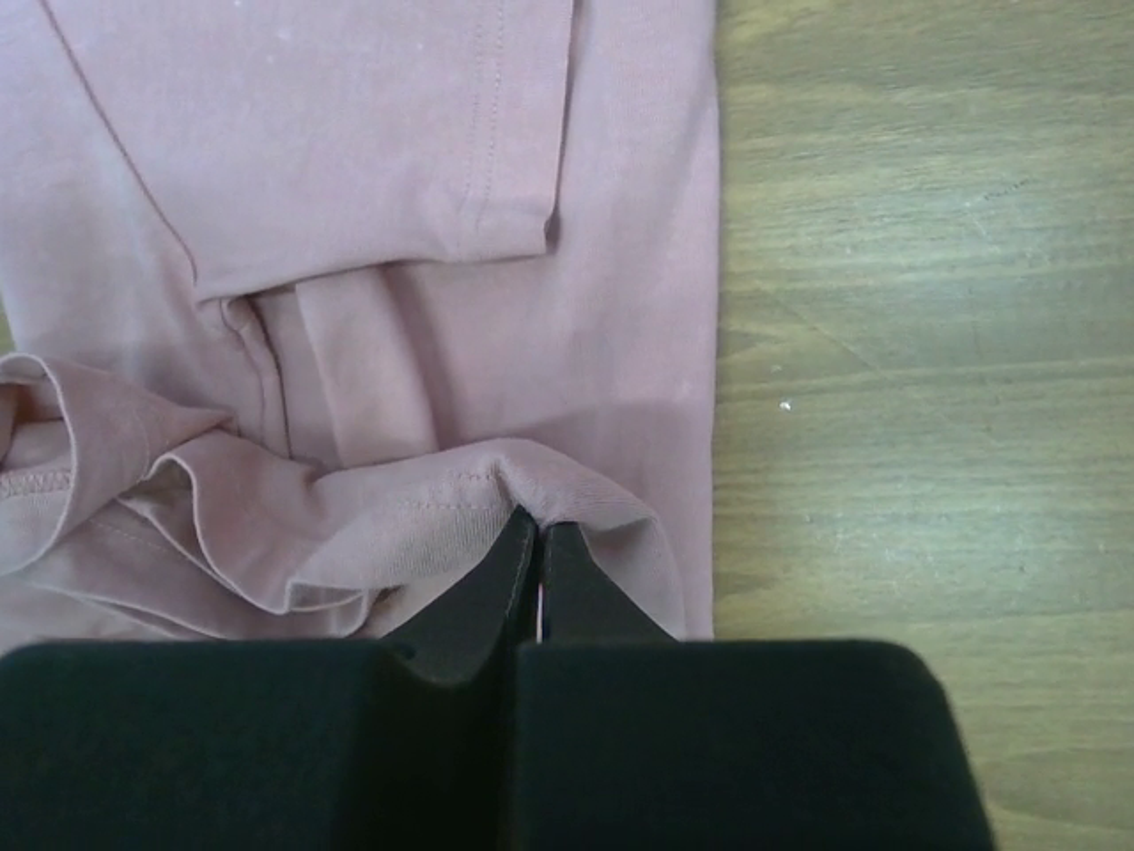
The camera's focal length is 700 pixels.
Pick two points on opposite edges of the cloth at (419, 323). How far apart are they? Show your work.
Physical span ≈ 21.8 cm
Endpoints: (11, 323), (714, 323)
Apparent span = 714 - 11 = 703 px
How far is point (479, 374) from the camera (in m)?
0.208
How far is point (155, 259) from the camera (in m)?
0.211
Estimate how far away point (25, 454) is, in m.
0.180
